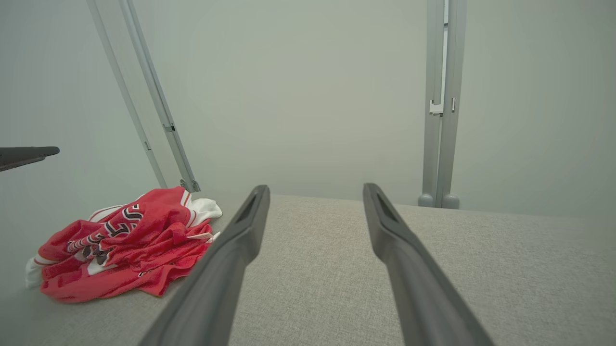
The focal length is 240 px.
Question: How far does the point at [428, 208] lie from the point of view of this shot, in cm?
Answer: 41.7

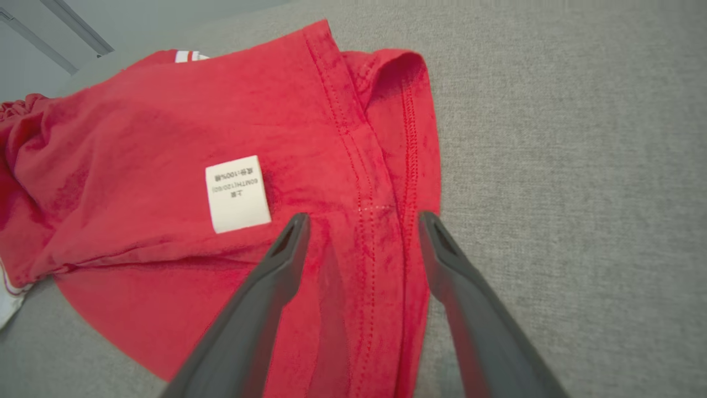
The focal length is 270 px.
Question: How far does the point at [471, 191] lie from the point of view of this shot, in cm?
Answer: 13.1

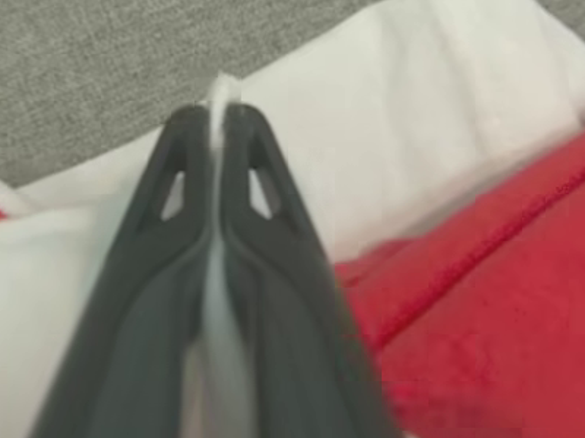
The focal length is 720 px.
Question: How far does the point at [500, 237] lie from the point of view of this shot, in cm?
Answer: 11.1

